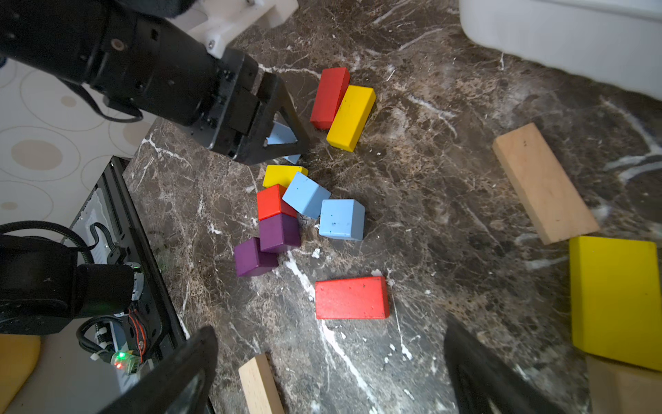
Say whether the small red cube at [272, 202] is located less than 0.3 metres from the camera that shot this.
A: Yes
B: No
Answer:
A
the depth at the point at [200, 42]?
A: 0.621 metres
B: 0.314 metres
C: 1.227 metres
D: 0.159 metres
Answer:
D
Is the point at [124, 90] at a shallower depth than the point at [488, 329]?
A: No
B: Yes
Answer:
B
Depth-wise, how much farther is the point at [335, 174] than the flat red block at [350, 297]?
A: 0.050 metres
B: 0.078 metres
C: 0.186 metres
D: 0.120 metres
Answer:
A
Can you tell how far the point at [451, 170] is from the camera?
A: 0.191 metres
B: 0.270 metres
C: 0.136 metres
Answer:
A
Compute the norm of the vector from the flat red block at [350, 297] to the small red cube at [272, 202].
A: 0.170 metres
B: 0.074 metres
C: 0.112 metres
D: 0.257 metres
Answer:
C
